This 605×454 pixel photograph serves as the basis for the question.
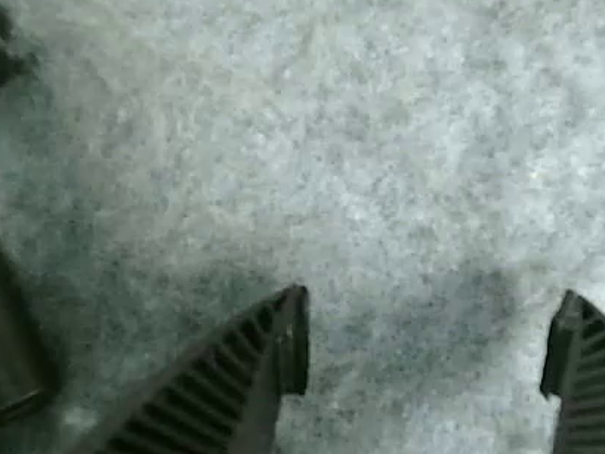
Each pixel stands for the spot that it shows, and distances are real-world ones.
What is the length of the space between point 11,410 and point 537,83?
123 mm

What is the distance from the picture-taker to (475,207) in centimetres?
13.3

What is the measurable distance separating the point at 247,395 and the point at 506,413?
2.21 inches

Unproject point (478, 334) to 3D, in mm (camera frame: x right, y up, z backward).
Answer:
(35, -21, -131)

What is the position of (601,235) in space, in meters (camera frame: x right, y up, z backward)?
(0.059, -0.002, -0.129)

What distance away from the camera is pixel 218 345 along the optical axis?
10.8 cm

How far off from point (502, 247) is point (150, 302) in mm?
73

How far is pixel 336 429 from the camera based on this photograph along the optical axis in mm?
134

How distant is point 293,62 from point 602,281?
0.08 m

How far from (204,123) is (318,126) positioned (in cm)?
2.5

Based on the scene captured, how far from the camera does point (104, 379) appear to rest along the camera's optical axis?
5.60 inches

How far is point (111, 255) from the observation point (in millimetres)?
144

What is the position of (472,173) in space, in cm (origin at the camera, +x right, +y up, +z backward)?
(3.5, 1.1, -13.4)

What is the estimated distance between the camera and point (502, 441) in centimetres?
12.8

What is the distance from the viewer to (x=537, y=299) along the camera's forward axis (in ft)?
0.42

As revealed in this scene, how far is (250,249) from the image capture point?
0.14 metres

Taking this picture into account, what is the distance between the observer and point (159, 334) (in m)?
0.14

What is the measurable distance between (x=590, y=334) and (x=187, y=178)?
0.279 feet
